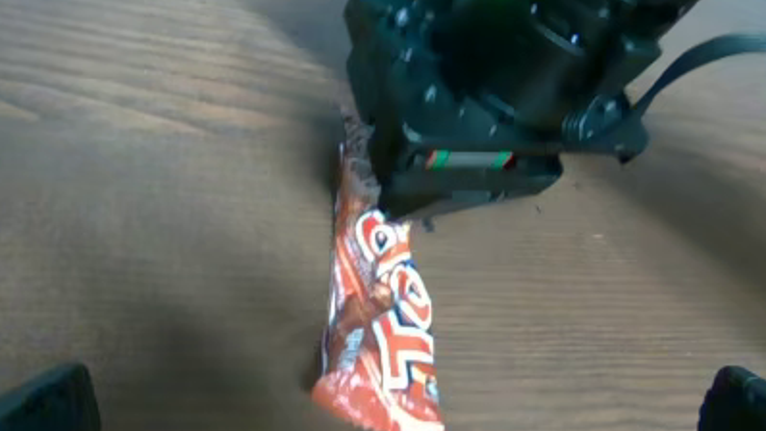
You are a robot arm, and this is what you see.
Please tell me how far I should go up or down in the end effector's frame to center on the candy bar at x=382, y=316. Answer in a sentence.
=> Move 84mm down.
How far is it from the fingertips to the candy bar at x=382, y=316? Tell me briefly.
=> Approximately 152mm.
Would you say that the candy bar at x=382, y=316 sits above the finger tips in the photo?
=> Yes.
